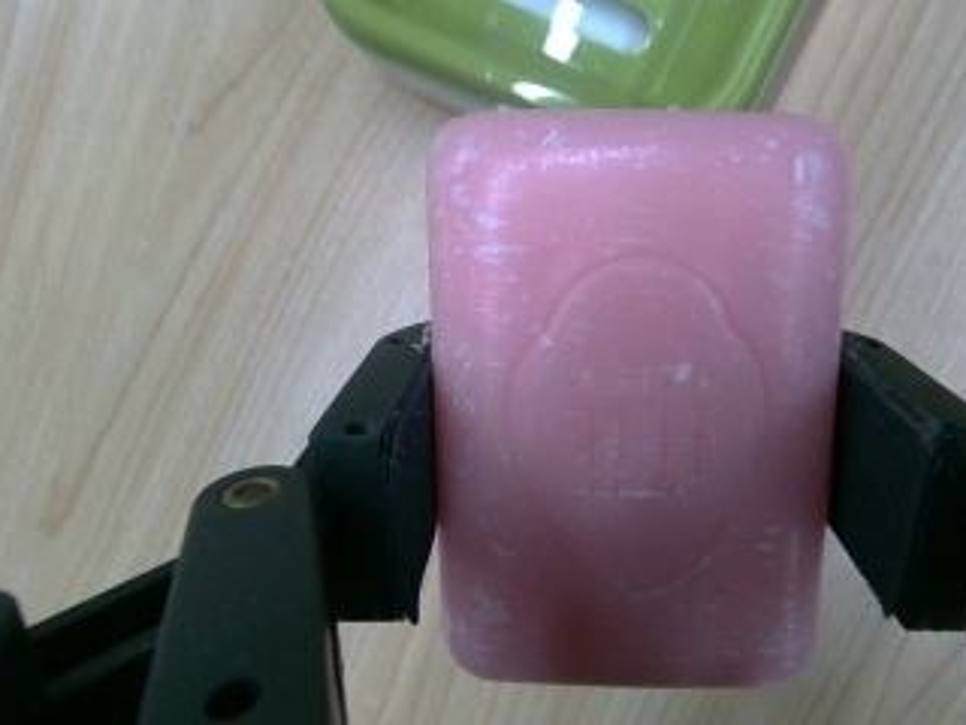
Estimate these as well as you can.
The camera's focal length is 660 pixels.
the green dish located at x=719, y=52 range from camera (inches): 4.9
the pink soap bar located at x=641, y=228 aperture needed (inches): 1.9
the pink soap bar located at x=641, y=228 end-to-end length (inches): 2.9
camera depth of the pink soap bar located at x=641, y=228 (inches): 2.9
